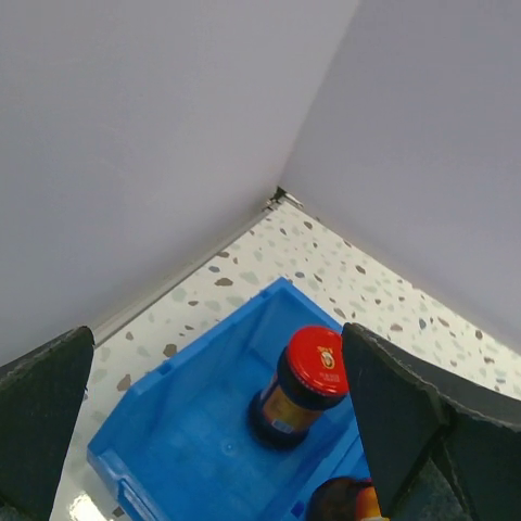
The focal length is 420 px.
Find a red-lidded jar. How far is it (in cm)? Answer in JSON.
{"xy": [307, 384], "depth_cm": 33.9}
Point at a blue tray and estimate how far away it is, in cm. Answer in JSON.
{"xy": [175, 453], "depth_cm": 40.1}
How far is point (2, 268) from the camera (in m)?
0.33
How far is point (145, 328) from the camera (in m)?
0.49
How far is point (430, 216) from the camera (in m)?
0.66
